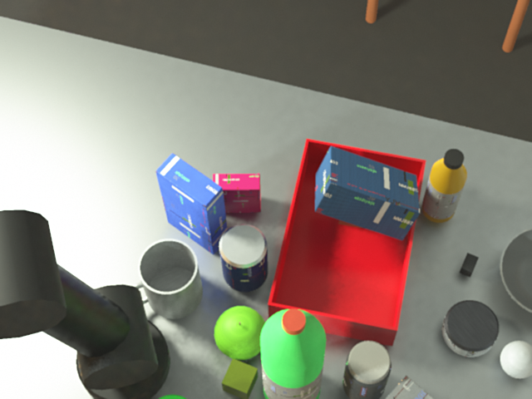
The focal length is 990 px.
Prompt: Estimate the camera's range to the block near (239, 379). Use a full sentence.
Response: The block near (239, 379) has a depth from the camera of 150cm.

Prompt: Camera distance of the box near (192, 203)? Use a full sentence.
Response: From the lens, the box near (192, 203) is about 151cm away.

Prompt: nearer the camera? the surface at (446, 97) or the jar near (366, 371)
Use a full sentence.
Response: In the comparison between the surface at (446, 97) and the jar near (366, 371), the closer to the camera is the jar near (366, 371).

Prompt: I want to know how far the bottle near (293, 355) is from the camera. Use a full sentence.
Response: The bottle near (293, 355) sits 129cm from the camera.

Prompt: I need to know which of the surface at (287, 376) and the surface at (367, 258) is farther from the camera. Use a full sentence.
Response: Of the two, the surface at (287, 376) and the surface at (367, 258), the farther is the surface at (367, 258).

Prompt: Calculate the distance from the block near (239, 379) to the jar near (366, 371). Use a full sentence.
Response: The actual distance between the block near (239, 379) and the jar near (366, 371) is close to 20cm.

Prompt: dist the box near (192, 203) to the surface at (446, 97)? Use a full sentence.
Response: Taking depth into account, the box near (192, 203) and the surface at (446, 97) are 130cm apart.

